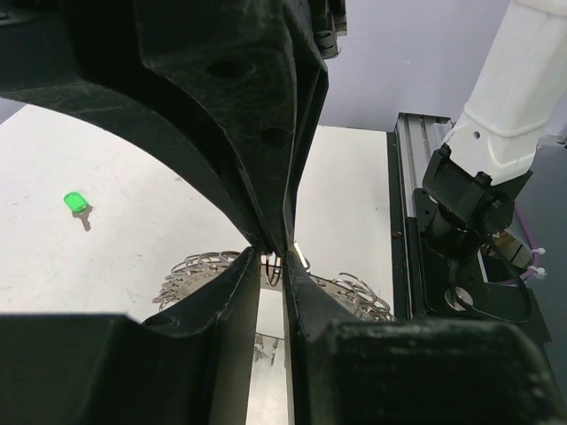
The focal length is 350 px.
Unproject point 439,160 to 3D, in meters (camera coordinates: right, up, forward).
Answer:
(0.156, 0.055, 0.342)

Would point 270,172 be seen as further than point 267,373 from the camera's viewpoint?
No

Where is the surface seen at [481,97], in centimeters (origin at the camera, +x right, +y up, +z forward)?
(16.6, 9.9, 28.7)

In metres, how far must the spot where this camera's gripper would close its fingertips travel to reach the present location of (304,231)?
0.316

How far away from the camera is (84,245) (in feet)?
1.467

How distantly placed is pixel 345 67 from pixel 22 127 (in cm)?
59.2

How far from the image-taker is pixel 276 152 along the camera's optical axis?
0.317 ft

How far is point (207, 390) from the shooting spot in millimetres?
60

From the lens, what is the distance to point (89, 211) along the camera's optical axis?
1.600 feet

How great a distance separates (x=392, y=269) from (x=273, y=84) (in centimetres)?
39.4

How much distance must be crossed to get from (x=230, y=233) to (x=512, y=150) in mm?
322

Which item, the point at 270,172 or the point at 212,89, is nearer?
the point at 212,89

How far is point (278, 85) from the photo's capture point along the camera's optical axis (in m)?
0.067

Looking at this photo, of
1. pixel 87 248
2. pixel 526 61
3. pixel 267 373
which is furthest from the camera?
pixel 87 248

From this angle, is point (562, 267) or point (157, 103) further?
point (562, 267)

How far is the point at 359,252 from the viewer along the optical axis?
44.0 cm

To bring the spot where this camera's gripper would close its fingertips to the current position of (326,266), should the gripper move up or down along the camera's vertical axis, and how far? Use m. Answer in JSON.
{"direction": "down", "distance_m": 0.043}

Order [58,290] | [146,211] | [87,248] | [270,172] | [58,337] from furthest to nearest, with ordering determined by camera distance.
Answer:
[146,211] > [87,248] > [58,290] > [270,172] > [58,337]

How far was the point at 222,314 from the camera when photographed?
0.079 meters

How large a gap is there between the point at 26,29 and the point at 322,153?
53.5 cm

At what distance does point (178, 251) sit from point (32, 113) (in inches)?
18.65

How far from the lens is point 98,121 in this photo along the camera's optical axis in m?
0.080

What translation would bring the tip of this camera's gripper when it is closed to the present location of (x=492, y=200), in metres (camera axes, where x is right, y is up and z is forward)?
(0.203, 0.032, 0.176)

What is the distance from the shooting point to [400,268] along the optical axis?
426 millimetres

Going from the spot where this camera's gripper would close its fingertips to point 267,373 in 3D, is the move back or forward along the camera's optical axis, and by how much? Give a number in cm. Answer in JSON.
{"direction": "forward", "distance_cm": 19.2}

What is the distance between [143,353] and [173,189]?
0.504m

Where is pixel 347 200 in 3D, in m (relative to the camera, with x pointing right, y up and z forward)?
(0.095, 0.023, 0.502)
